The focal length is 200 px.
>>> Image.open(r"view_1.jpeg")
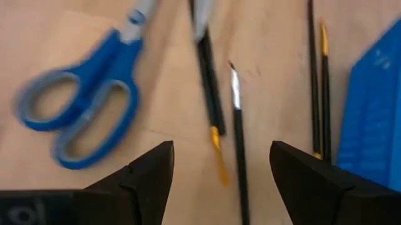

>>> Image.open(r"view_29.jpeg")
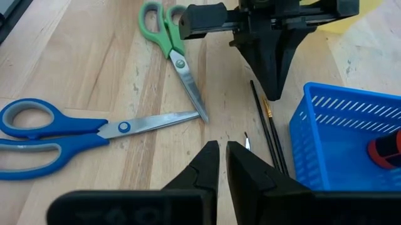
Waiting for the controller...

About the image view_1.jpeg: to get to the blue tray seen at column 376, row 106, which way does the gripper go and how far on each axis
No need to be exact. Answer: Right 8 cm, up 2 cm, forward 1 cm
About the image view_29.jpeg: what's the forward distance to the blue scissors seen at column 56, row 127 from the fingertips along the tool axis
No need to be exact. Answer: 6 cm
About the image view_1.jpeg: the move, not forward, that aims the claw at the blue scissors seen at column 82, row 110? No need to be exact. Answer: Left 9 cm, up 1 cm
